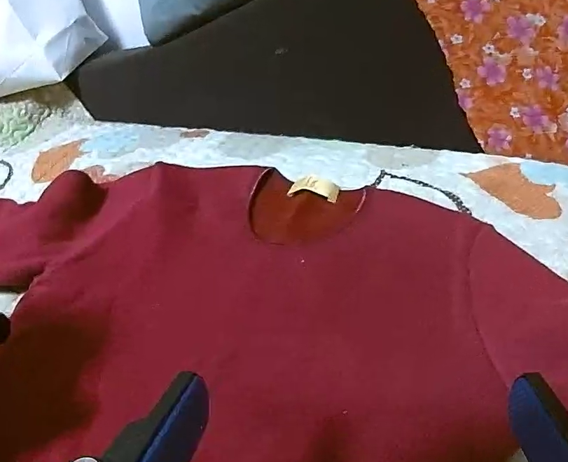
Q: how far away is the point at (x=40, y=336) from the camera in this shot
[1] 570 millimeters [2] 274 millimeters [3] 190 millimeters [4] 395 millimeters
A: 2
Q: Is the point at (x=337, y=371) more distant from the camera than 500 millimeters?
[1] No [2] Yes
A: 1
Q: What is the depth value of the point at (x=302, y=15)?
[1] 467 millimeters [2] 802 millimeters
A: 1
